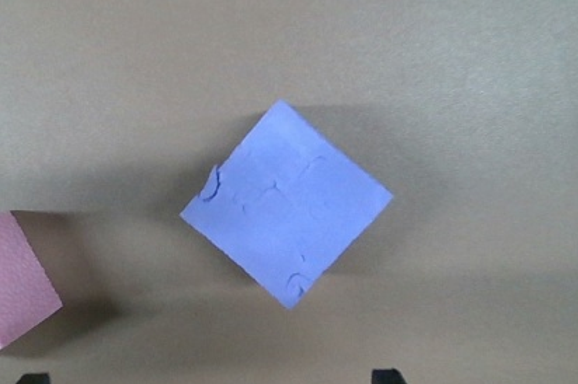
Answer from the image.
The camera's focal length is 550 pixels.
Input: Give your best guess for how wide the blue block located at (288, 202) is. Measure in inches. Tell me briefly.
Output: The breadth of the blue block located at (288, 202) is about 2.3in.
